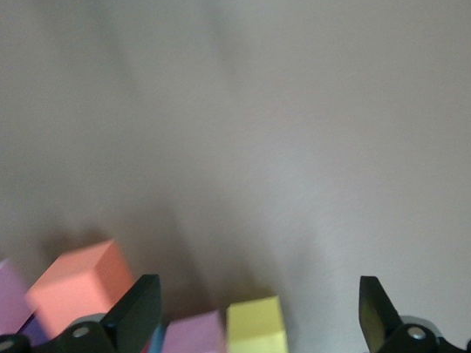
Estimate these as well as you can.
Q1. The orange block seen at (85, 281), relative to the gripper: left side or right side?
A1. Left.

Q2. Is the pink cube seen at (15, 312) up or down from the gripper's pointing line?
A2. Down.

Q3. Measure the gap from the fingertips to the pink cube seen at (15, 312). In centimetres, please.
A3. 33 centimetres.

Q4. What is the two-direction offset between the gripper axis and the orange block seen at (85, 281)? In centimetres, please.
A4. 17 centimetres to the left and 6 centimetres down.

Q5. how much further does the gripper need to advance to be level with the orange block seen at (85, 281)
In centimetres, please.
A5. 14 centimetres.

